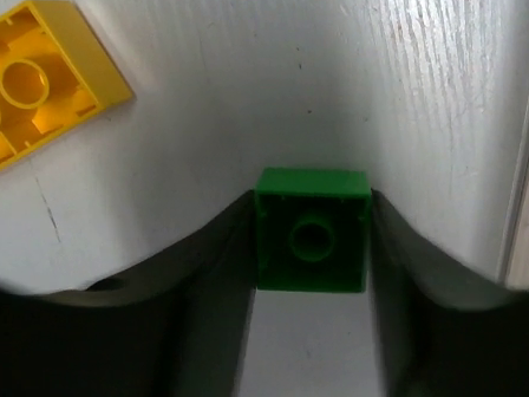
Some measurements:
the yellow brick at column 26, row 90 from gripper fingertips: 9 centimetres.
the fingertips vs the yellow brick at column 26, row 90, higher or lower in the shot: Lower.
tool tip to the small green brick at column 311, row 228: 2 centimetres.
